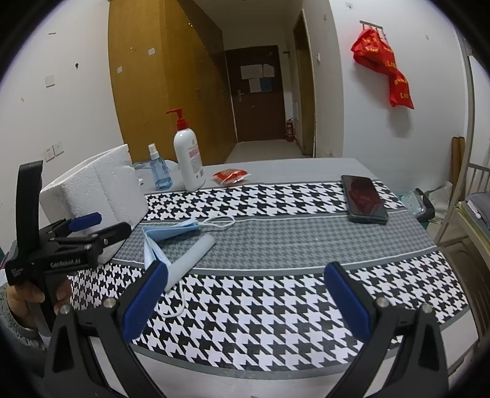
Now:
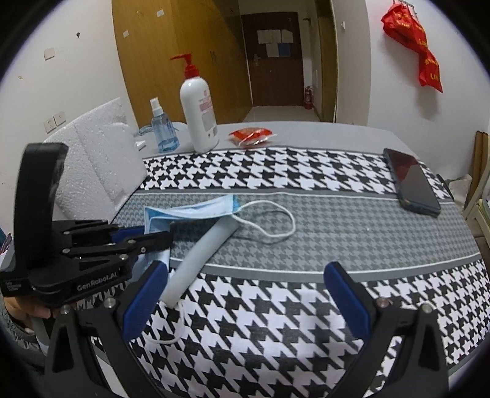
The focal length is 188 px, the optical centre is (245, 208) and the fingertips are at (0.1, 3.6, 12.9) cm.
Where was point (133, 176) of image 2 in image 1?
[138, 209]
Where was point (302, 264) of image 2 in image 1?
[264, 265]
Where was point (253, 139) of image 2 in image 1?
[232, 179]
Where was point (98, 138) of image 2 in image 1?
[111, 178]
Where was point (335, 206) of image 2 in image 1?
[292, 226]
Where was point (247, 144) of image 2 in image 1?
[227, 183]
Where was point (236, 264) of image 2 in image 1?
[219, 267]
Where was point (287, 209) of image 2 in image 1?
[254, 230]
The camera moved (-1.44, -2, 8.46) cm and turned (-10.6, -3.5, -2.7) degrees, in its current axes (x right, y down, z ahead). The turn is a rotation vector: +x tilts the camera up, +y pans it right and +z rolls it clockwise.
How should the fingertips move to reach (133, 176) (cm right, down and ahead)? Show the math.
Match in image 1: (138, 209)
Lens distortion: large, but it mostly cancels out here
Corrected for the turn = (138, 209) rotated by (10.6, 3.5, 2.7) degrees = (152, 170)
Disparity in x = 152 − 133 = 19 px
Pixels from centre = 152 − 245 = -93 px
Depth = (focal length × move right − pixels from centre × move ahead) / disparity = (188 × (-1.44) − (-93) × 8.46) / 19 = (-270.72 − (-786.78)) / 19 = 516.06 / 19 = 27.2 cm
Right of the camera ≈ -18.9 cm
Down from the camera ≈ -5.4 cm
From the fingertips = (right, down, depth) − fingertips = (-18.9, -5.4, 27.2) − (0.1, 3.6, 12.9) = (-19.0, -9.0, 14.3) cm
Is that point where the fingertips would close? no
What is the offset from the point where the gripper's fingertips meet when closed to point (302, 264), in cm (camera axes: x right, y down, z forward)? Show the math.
Match in image 1: (264, 265)
Lens distortion: small
Corrected for the turn = (264, 265) rotated by (10.6, 3.5, 2.7) degrees = (273, 230)
Disparity in y = 230 − 264 = -34 px
Pixels from centre = 230 − 208 = 22 px
Depth = (focal length × move down − pixels from centre × move ahead) / disparity = (188 × (-2) − 22 × 8.46) / (-34) = (-376 − 186.12) / (-34) = -562.12 / (-34) = 16.5 cm
Right of the camera ≈ 5.3 cm
Down from the camera ≈ 5.3 cm
From the fingertips = (right, down, depth) − fingertips = (5.3, 5.3, 16.5) − (0.1, 3.6, 12.9) = (5.2, 1.7, 3.6) cm
Is that point where the fingertips would close? no
